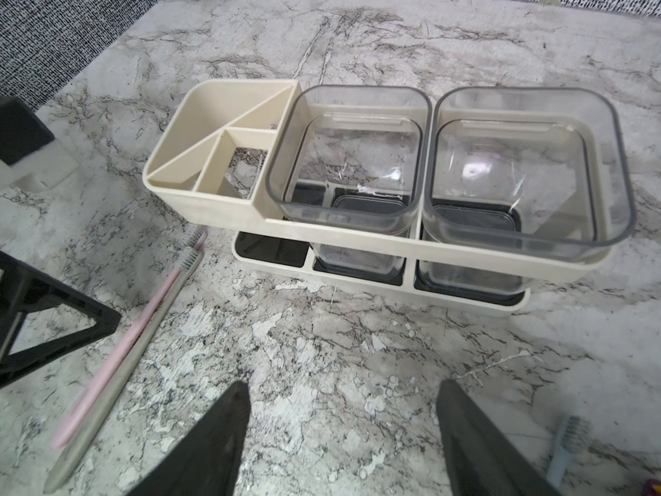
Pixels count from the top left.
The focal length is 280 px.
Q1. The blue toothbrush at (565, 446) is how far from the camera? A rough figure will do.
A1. 16 cm.

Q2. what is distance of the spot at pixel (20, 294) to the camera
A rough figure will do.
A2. 16 cm.

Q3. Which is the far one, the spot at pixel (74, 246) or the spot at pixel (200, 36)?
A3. The spot at pixel (200, 36).

